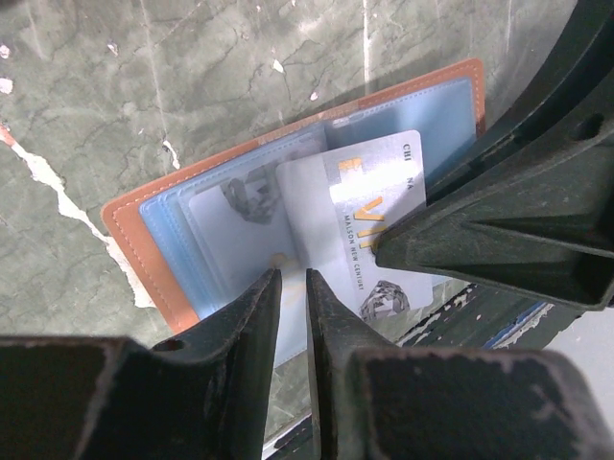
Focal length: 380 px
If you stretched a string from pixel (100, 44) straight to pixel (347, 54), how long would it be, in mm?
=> Straight line: 84 millimeters.
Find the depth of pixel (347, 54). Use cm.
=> It's 14.2 centimeters away.
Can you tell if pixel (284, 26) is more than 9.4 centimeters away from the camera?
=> yes
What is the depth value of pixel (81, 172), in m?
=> Somewhere near 0.119 meters.
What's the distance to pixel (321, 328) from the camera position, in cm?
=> 9.0 centimeters from the camera.
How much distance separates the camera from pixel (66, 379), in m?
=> Pixel (66, 379) sits about 0.032 meters away.
